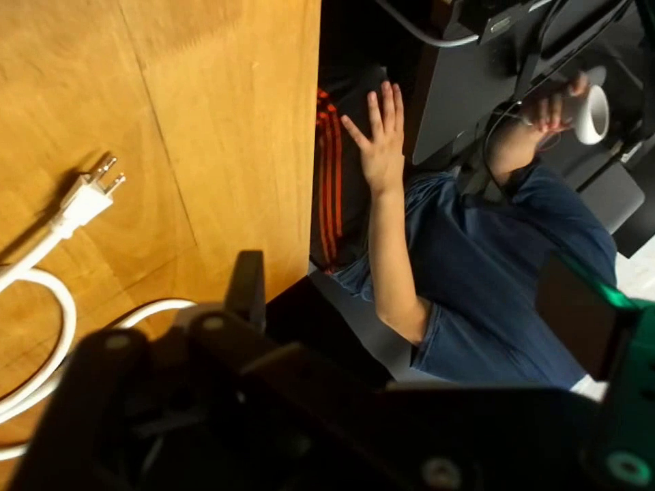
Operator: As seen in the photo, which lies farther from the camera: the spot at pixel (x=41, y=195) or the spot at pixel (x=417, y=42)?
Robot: The spot at pixel (x=417, y=42).
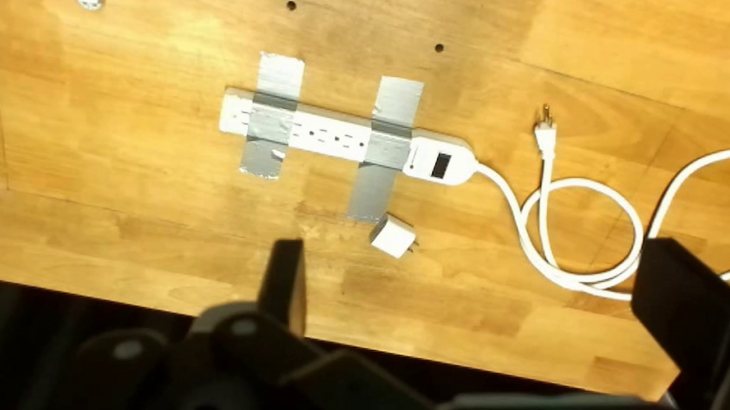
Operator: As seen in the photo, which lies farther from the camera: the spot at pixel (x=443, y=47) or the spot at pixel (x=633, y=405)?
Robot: The spot at pixel (x=443, y=47).
